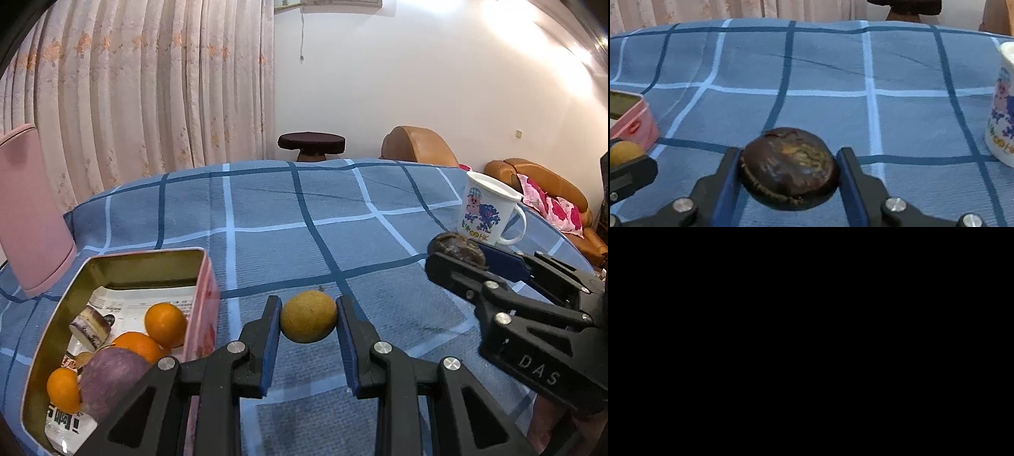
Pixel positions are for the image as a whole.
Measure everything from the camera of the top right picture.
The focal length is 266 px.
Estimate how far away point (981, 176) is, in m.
0.18
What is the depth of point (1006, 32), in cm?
86.6
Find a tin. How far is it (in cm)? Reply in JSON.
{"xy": [630, 125], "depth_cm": 22.2}
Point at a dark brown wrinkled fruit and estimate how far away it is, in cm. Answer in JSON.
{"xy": [790, 174], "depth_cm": 9.8}
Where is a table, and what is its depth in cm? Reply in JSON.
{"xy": [882, 69], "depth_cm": 31.9}
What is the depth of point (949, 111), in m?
0.26
